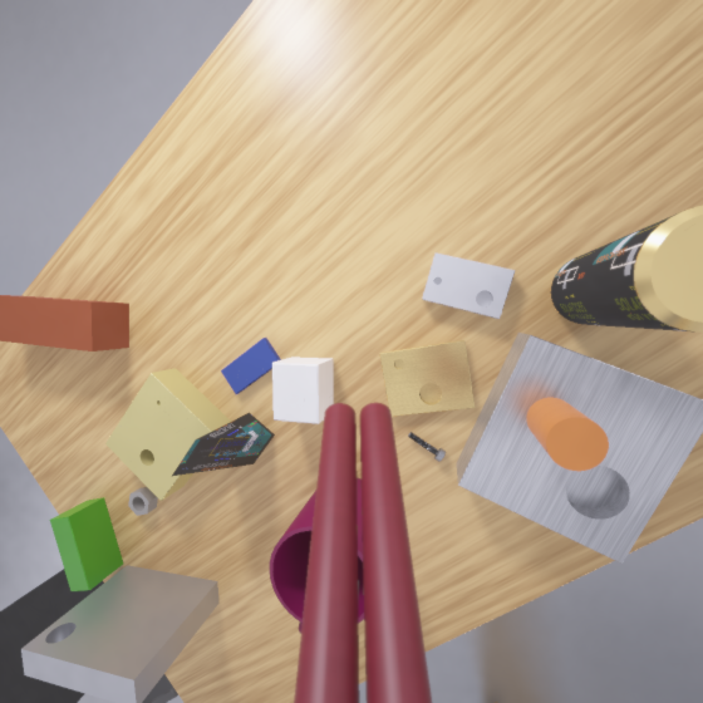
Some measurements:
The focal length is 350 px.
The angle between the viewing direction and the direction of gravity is 16 deg.
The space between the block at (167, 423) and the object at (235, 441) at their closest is 1 centimetre.
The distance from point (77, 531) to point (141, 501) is 7 centimetres.
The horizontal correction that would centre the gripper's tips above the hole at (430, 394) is 4 centimetres.
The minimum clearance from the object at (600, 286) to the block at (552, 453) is 2 centimetres.
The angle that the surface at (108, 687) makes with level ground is 0 deg.
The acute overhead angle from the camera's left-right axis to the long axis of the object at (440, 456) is 31 deg.
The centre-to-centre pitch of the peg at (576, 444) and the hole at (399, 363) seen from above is 12 centimetres.
